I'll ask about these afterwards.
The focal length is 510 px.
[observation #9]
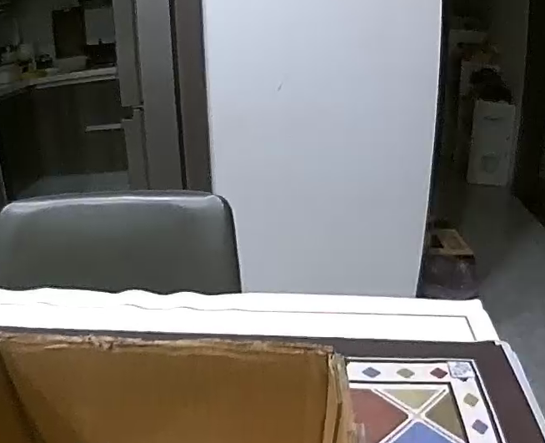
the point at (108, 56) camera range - 3.38 metres
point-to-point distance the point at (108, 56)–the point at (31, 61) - 0.63 metres
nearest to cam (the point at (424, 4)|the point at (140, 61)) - the point at (424, 4)
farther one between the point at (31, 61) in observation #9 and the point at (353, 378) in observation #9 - the point at (31, 61) in observation #9
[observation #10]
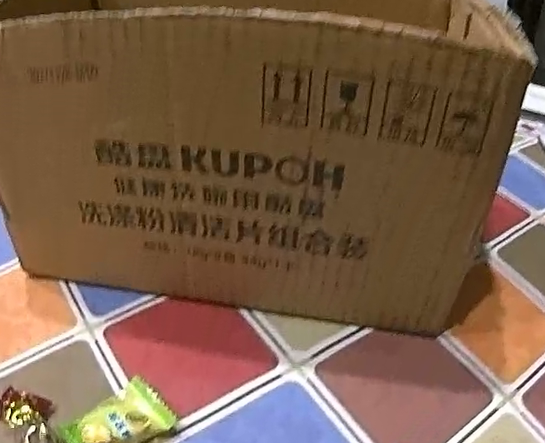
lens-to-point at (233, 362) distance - 0.23 metres
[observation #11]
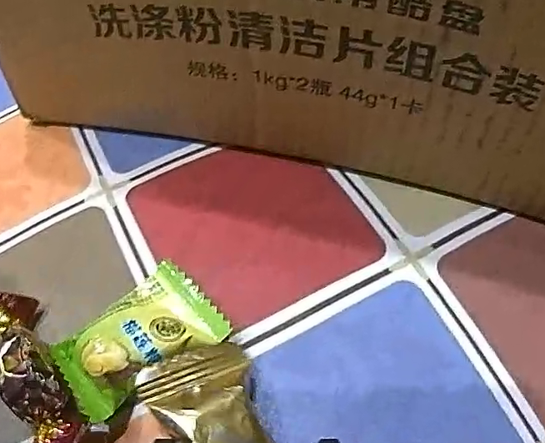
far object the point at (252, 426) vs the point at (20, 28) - the point at (20, 28)
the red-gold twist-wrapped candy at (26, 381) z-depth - 0.11 metres
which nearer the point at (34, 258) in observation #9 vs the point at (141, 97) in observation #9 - the point at (34, 258) in observation #9
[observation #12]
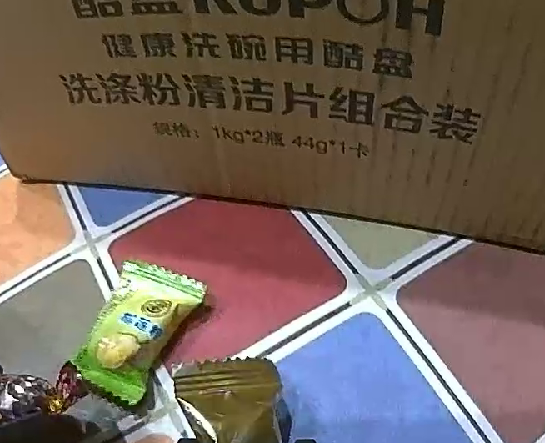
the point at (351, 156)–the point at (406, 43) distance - 0.05 metres
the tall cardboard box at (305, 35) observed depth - 0.13 metres
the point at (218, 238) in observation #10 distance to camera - 0.23 metres
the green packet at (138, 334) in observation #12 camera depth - 0.15 metres
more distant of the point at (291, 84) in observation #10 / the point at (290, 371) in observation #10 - the point at (290, 371) in observation #10
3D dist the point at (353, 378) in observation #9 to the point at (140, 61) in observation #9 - 1.27 metres
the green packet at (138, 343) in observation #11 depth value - 0.12 metres
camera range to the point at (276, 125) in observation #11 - 0.17 metres
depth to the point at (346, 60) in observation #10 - 0.17 metres
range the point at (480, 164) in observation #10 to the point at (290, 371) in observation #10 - 0.12 metres
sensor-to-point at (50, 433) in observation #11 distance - 0.11 metres
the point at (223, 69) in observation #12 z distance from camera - 0.15 metres
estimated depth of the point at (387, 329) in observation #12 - 0.16 metres
